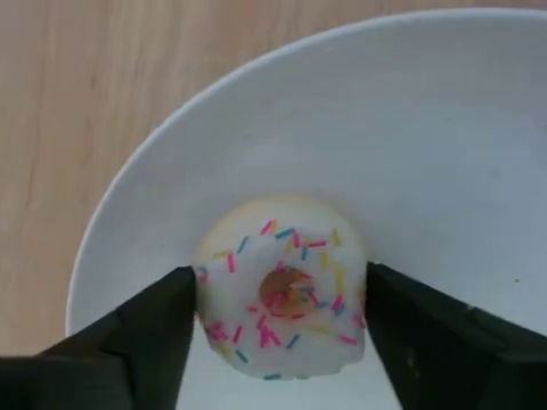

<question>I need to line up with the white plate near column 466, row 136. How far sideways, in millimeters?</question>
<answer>right: 44 millimeters</answer>
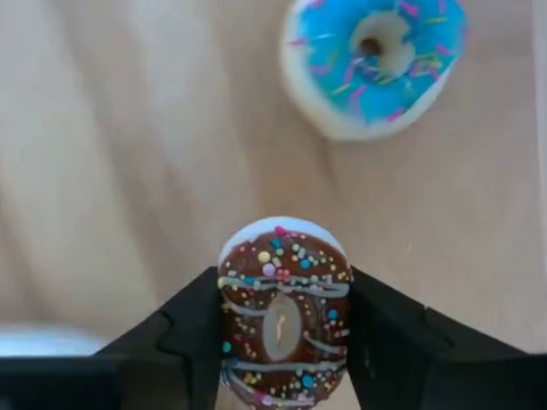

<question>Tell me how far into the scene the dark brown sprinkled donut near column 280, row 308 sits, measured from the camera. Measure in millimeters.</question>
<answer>82 millimeters</answer>
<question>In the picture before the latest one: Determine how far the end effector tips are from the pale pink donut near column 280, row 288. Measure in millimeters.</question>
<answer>17 millimeters</answer>
